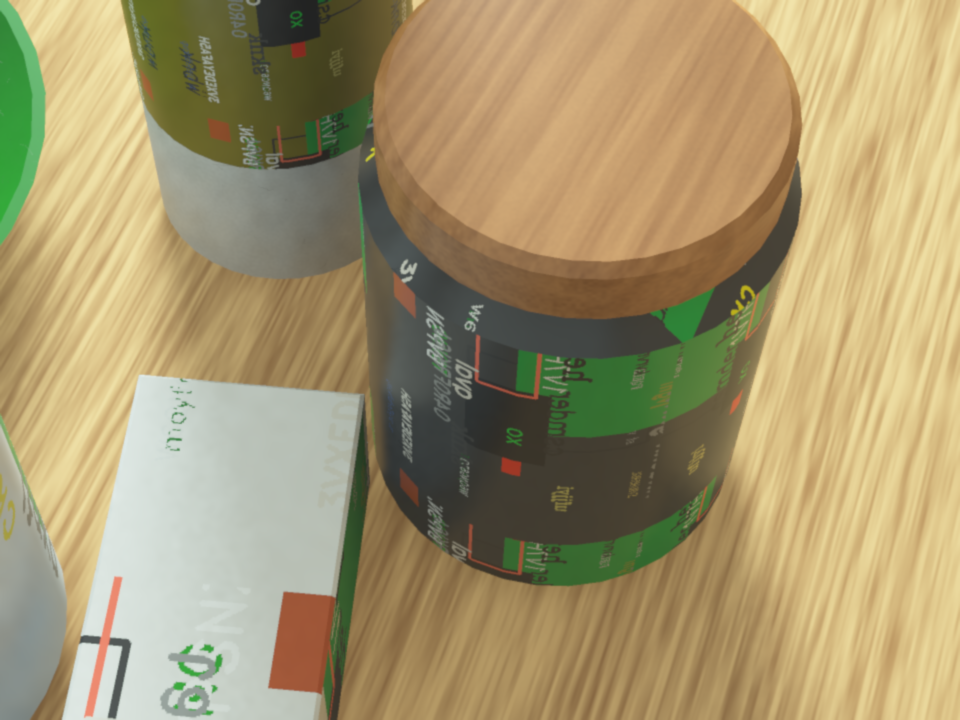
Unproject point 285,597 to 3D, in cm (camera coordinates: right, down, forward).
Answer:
(-3.5, 4.3, 32.8)

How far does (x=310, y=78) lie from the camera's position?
1.167 ft

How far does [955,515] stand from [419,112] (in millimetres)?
160

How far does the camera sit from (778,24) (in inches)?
17.95

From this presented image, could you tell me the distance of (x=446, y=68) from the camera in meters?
0.298

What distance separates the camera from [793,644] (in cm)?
36.5

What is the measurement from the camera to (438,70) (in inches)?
11.73

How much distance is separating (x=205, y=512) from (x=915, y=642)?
0.478 feet

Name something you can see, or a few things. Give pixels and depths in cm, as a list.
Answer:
- jar (571,271): 27.8 cm

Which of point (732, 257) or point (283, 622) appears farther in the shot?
point (283, 622)

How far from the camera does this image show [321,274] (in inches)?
16.21

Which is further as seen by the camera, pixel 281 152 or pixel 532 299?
pixel 281 152

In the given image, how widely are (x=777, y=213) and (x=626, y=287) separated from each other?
3.2 centimetres

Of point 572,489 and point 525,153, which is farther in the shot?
point 572,489

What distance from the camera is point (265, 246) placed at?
40.0 cm

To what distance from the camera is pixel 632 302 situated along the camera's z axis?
0.935ft

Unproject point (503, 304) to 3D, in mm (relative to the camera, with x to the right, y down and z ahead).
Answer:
(4, -9, 292)
